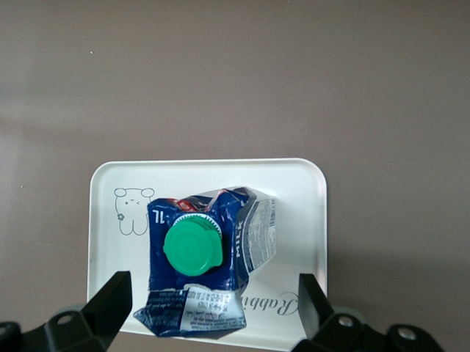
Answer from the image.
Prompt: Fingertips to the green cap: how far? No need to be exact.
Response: 3cm, roughly.

